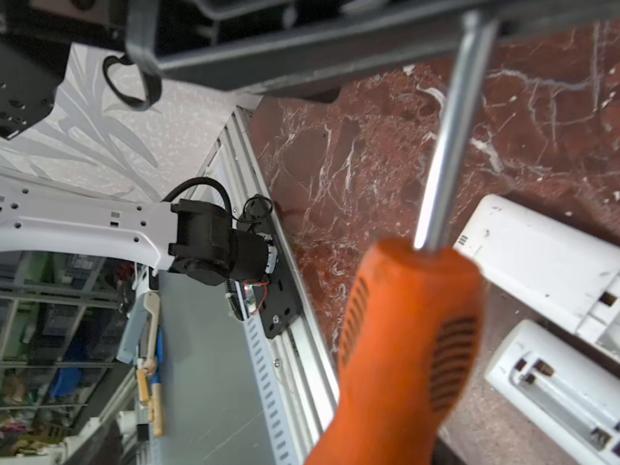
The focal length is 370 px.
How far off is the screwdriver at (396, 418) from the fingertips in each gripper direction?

I'd say 2.3cm right, 3.6cm up and 2.2cm back.

